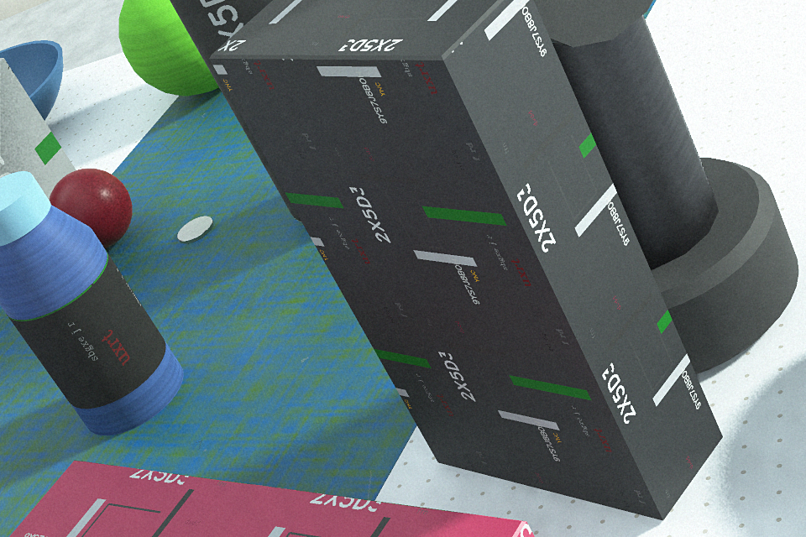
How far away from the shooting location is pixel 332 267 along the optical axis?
0.490 metres

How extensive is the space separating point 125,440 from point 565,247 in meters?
0.265

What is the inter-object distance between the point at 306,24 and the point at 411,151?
0.050 metres

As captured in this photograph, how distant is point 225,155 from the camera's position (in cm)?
80.2

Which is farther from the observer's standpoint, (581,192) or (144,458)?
(144,458)

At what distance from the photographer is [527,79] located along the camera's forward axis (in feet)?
1.344

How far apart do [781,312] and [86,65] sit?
1.938ft

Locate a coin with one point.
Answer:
[195, 230]

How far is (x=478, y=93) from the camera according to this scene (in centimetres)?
39.7

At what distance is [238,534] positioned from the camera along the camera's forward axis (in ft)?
1.611

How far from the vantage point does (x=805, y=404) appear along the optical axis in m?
0.484

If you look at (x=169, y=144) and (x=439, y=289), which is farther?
(x=169, y=144)

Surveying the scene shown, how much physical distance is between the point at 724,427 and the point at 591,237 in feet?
0.309

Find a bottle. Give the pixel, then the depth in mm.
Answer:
(80, 313), 607 mm

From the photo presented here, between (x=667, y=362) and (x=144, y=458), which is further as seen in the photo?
(x=144, y=458)

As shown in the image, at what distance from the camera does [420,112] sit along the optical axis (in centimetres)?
40.8

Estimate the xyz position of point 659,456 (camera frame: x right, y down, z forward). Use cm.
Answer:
(7.4, 5.4, 46.5)

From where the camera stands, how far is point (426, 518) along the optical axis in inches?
18.09

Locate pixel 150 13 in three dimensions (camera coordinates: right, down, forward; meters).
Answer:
(-0.131, -0.133, 0.833)
